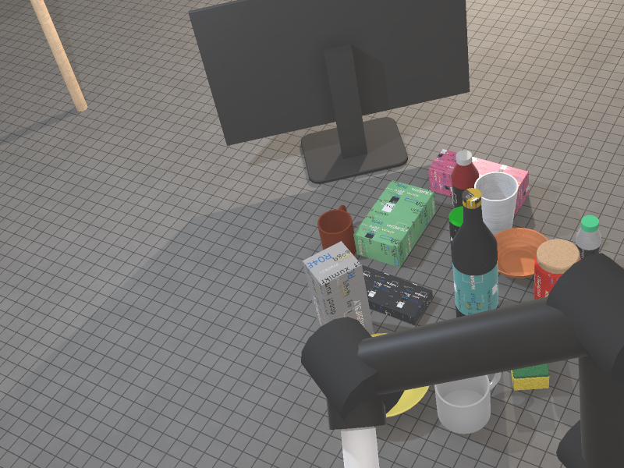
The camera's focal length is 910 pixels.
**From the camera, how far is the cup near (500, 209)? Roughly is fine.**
about 171 cm

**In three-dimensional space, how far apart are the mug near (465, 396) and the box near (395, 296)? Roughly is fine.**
about 24 cm

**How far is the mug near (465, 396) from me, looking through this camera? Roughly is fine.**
about 153 cm

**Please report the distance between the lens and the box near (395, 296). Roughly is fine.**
about 169 cm

